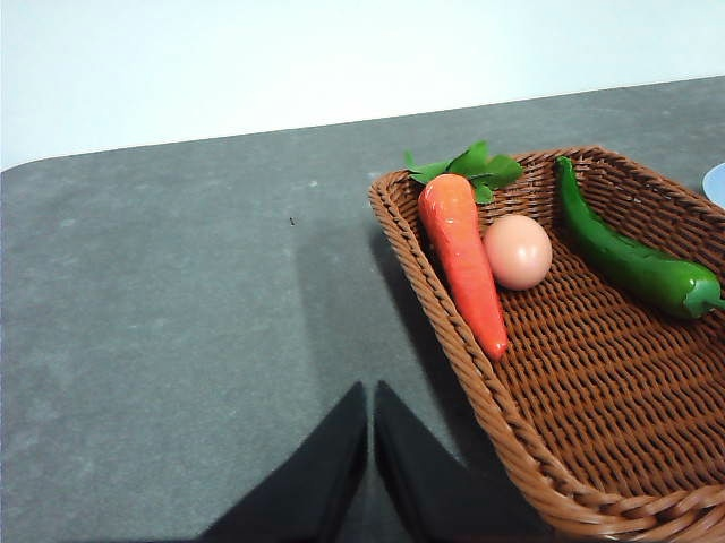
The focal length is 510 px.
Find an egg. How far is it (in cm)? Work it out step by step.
Position in the image: (519, 250)
Endpoints: (508, 215), (531, 287)
Span in the image = sqrt((531 - 508)^2 + (287 - 215)^2) = 76 px
Actual span: about 5.1 cm
Depth = focal length * actual span / span in the image = 510 * 5.1 / 76 = 34.2 cm
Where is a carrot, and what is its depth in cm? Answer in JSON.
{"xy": [462, 255], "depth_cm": 31.9}
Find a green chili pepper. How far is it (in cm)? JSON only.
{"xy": [628, 255], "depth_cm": 32.6}
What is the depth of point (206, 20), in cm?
62.1
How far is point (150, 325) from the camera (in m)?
0.36
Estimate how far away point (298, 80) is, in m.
0.68
